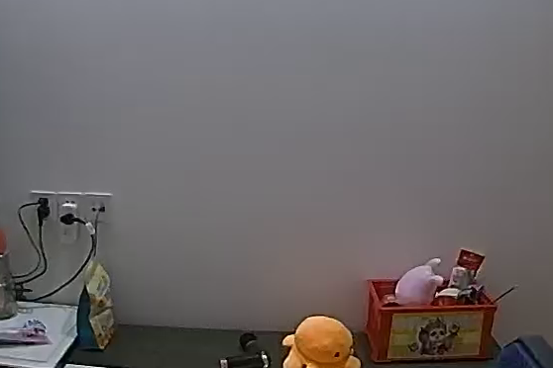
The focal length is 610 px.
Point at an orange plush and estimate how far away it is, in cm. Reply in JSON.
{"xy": [322, 344], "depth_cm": 141.1}
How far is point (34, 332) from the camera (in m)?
1.474
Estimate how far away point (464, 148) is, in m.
1.621
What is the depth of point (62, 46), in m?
1.644
